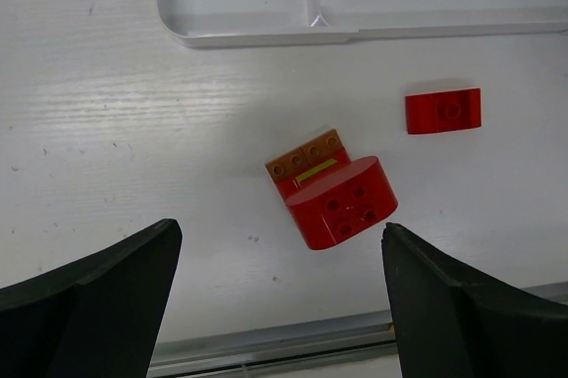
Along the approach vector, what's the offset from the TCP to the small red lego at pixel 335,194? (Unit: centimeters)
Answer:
5.4
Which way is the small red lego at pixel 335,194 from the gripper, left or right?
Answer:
right
